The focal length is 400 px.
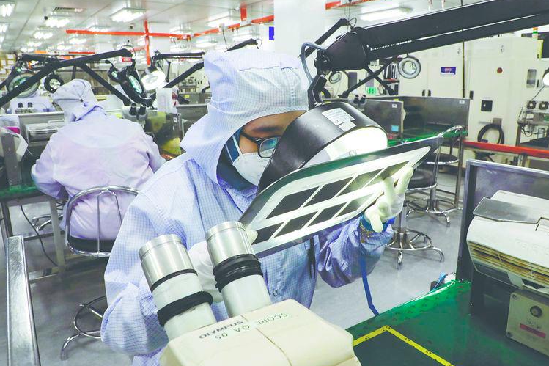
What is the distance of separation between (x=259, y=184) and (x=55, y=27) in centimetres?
1225

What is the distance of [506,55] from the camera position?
5.23 meters

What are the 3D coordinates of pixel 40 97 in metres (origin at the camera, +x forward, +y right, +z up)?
(7.66, -4.51, 1.66)

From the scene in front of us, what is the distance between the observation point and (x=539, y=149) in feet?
13.6

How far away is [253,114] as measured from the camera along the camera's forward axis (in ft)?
3.39

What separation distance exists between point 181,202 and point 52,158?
1878 millimetres

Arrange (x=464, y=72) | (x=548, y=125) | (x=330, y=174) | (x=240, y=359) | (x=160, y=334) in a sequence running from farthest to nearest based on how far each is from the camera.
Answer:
1. (x=464, y=72)
2. (x=548, y=125)
3. (x=160, y=334)
4. (x=330, y=174)
5. (x=240, y=359)

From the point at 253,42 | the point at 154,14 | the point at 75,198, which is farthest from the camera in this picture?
the point at 154,14

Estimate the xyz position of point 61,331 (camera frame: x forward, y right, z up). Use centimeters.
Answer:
(260, -138, -97)

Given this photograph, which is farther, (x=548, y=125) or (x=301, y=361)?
(x=548, y=125)

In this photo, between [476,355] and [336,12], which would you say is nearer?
[476,355]

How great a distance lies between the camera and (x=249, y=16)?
9650 mm

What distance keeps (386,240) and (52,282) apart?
3.04 metres

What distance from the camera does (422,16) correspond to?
80 centimetres

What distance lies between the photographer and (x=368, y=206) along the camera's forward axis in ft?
3.10

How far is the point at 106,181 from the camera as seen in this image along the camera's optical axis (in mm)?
2462

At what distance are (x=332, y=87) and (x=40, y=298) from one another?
5451mm

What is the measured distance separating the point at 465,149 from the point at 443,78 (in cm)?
184

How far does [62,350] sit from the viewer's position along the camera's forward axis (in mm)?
2368

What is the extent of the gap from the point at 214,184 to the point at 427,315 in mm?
752

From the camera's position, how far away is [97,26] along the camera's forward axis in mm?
10746

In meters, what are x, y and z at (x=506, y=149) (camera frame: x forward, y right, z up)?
(4.03, 2.36, 0.34)

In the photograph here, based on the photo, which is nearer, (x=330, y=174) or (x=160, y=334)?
(x=330, y=174)
